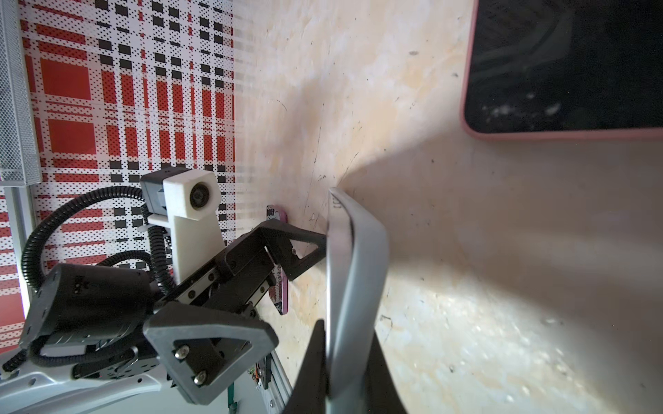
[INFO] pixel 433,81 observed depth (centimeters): 13
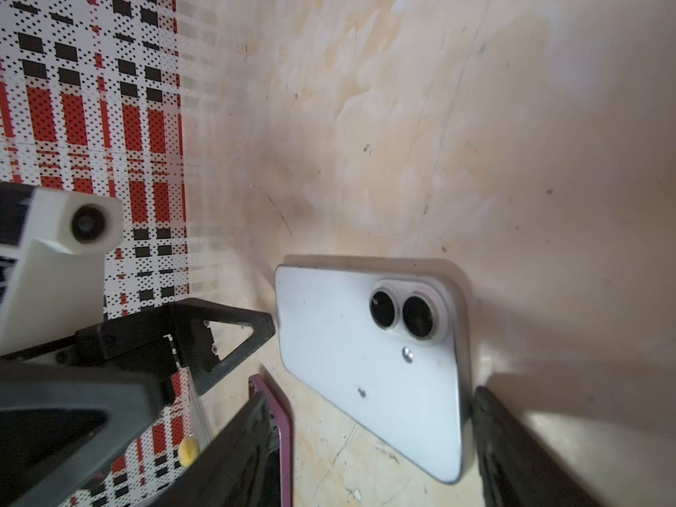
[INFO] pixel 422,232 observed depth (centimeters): 11
